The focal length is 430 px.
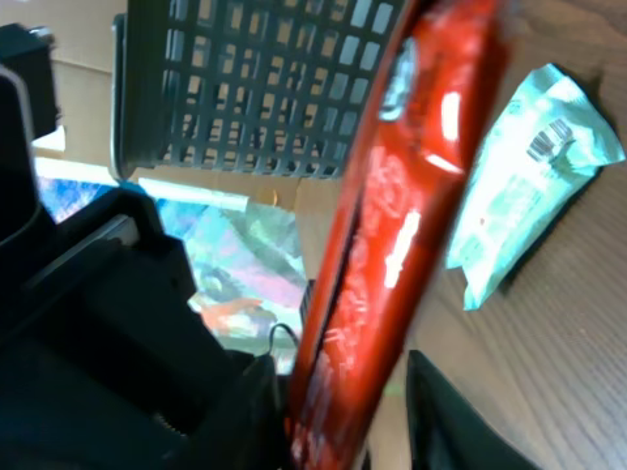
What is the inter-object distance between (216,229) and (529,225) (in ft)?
2.904

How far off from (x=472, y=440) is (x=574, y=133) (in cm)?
19.5

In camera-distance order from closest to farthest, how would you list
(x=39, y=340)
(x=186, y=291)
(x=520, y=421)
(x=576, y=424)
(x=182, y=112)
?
1. (x=39, y=340)
2. (x=186, y=291)
3. (x=576, y=424)
4. (x=520, y=421)
5. (x=182, y=112)

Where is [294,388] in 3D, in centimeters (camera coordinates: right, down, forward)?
(-0.4, 3.1, 8.7)

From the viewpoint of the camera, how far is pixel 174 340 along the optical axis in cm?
10.5

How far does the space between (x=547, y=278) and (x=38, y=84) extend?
232 mm

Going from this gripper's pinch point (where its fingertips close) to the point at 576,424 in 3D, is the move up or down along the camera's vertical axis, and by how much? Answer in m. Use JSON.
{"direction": "down", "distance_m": 0.054}

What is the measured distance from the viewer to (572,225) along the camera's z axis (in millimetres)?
211

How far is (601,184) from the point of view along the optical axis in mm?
198

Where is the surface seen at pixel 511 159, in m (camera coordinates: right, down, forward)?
(0.110, -0.042, 0.230)

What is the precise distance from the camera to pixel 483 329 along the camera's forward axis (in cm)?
26.7

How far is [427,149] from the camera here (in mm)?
57

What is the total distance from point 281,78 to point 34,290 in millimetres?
350

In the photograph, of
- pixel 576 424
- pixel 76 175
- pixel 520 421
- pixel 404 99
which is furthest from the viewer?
pixel 76 175

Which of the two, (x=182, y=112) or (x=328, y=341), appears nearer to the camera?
(x=328, y=341)

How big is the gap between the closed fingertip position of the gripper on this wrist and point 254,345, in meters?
1.191

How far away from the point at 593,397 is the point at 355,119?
0.344 m

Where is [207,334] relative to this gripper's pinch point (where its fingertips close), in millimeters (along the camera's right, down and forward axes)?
(-31, -9, 13)

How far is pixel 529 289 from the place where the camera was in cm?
23.3

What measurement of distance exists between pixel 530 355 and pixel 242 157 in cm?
34.1

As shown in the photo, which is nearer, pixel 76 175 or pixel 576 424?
pixel 576 424

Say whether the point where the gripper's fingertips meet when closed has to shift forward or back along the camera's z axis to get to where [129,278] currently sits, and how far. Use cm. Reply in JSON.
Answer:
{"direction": "forward", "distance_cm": 1.8}

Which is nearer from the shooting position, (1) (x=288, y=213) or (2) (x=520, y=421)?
(2) (x=520, y=421)

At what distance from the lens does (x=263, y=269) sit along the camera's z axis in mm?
1085

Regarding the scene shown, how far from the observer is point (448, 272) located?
12.48 inches

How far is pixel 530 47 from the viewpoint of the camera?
0.865 feet

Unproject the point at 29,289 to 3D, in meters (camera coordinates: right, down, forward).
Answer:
(-0.071, 0.014, 0.109)
